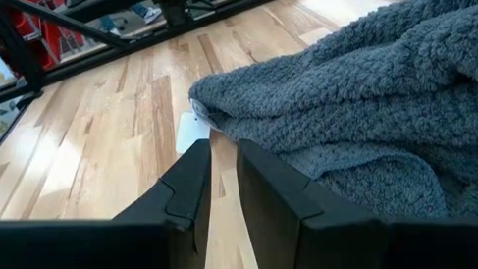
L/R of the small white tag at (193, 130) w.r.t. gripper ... left
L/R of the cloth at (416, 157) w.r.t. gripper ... right
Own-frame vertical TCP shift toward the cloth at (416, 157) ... down
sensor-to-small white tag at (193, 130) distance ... 367 mm
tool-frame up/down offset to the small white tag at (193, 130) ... down by 105 mm
